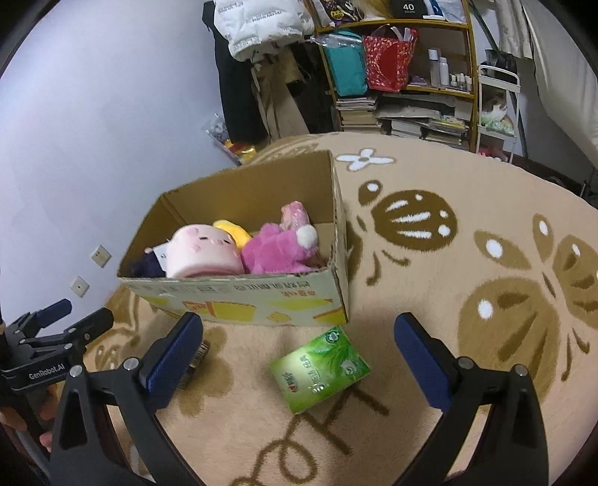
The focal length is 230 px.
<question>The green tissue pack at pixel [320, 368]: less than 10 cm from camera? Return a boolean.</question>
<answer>false</answer>
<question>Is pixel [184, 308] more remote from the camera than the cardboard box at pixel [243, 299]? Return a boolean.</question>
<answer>true</answer>
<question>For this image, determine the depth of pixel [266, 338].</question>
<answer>23.7 cm</answer>
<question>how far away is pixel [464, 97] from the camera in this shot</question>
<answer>62.6 cm</answer>
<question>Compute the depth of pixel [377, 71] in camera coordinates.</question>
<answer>70.1 cm</answer>
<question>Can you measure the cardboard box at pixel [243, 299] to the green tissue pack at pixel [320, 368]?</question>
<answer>8.8 cm</answer>
